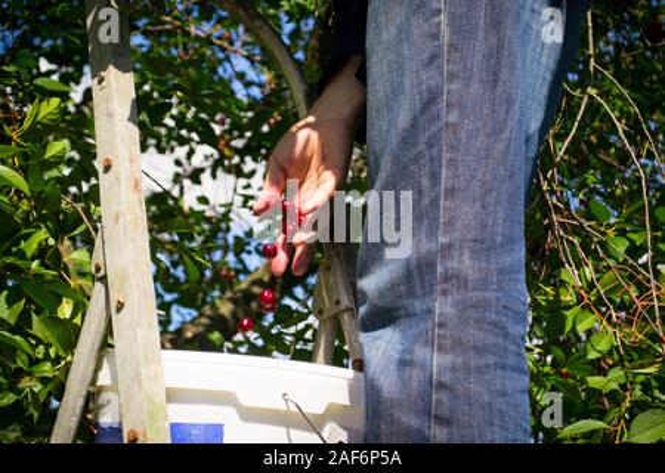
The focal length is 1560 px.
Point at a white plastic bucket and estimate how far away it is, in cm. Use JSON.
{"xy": [247, 401], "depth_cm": 157.3}
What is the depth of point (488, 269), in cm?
147.3
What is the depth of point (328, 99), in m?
1.80
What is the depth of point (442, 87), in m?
1.52
